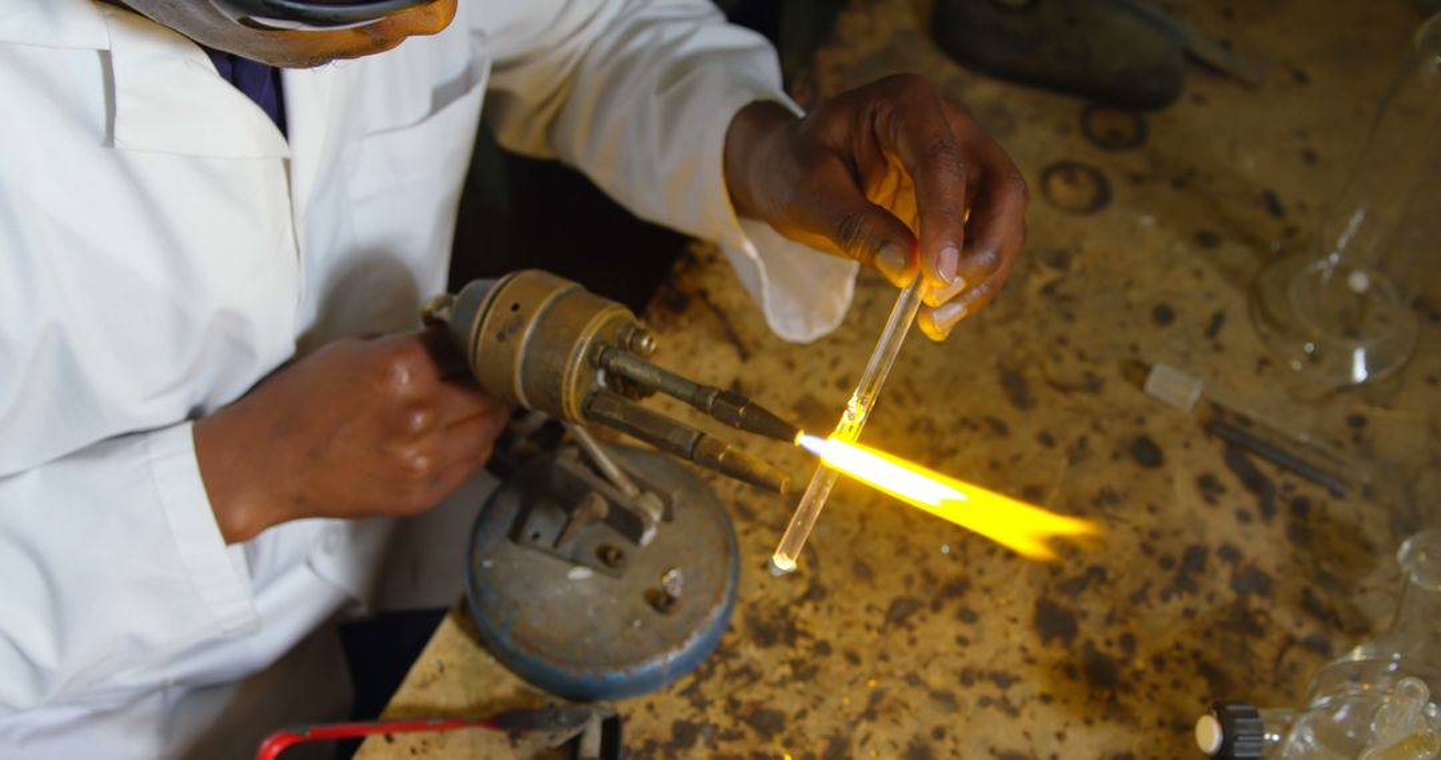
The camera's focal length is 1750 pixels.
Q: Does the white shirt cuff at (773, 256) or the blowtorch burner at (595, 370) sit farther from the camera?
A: The white shirt cuff.
